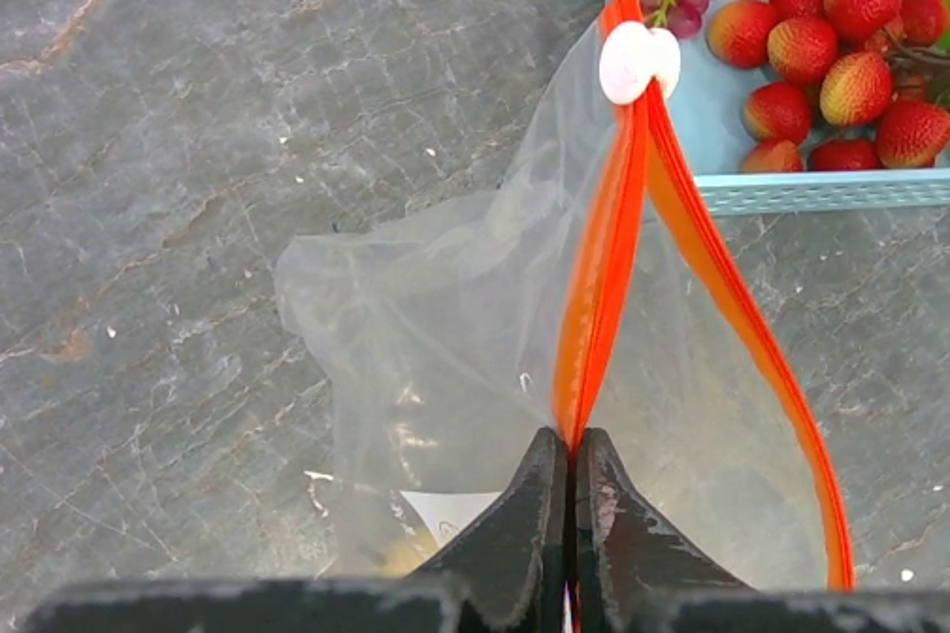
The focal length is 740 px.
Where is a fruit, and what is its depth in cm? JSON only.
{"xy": [743, 25], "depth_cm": 41.9}
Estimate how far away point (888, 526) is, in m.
0.430
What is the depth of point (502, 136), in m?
0.422
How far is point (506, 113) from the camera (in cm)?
42.4
